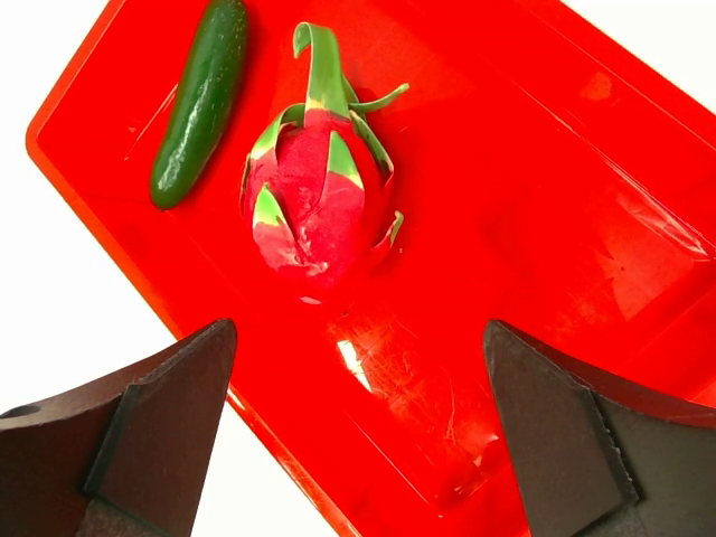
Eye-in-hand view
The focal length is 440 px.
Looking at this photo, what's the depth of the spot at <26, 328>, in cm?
43.3 cm.
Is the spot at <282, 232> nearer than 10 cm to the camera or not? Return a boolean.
False
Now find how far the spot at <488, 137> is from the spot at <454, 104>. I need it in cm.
3.3 cm.
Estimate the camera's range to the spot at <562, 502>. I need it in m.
0.093 m.
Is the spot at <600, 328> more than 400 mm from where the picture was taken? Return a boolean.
False
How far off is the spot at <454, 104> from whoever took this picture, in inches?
12.0 in.
